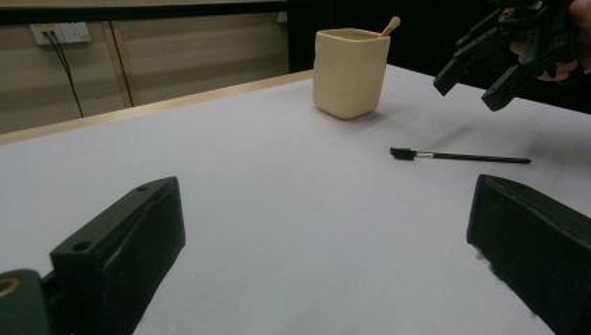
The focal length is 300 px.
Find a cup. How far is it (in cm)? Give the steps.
Location: (349, 73)
Edge pixels: (314, 68), (382, 79)
Size in pixels = √((382 − 314)² + (79 − 68)²) = 69 px
Actual size ≈ 9.8 cm
Distance from the camera = focal length × actual size / size in pixels = 300 × 9.8 / 69 = 42.6 cm
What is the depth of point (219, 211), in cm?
26.5
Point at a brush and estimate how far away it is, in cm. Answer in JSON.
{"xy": [462, 157], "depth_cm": 35.7}
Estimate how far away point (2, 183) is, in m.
0.287
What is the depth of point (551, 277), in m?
0.066
